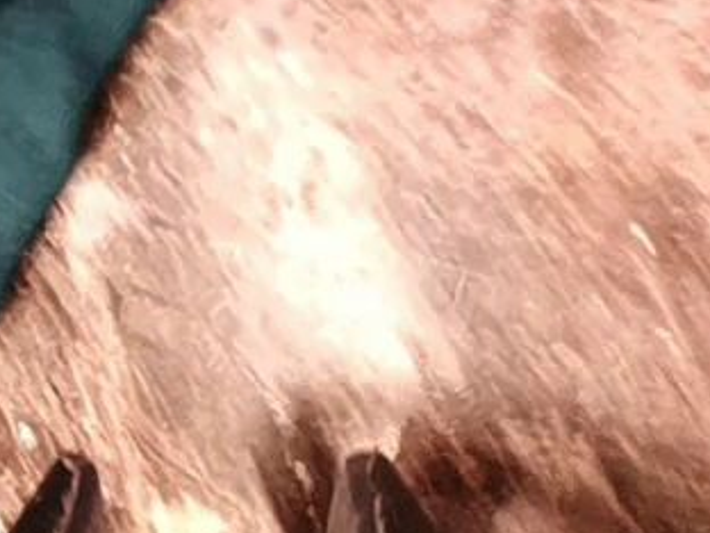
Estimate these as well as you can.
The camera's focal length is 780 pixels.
Operator: How far from the camera would you say the spot at pixel <558, 244> is?
Robot: 8.8 centimetres
Operator: Check which of the spot at pixel <1, 358> and the spot at pixel <340, 324> is farther from the camera.
Robot: the spot at pixel <1, 358>
Operator: Tell me the distance from the camera to the spot at pixel <183, 370>.
Robot: 11.1 centimetres
Operator: What's the distance from my viewpoint to the spot at pixel <636, 133>?
Robot: 8.4 centimetres
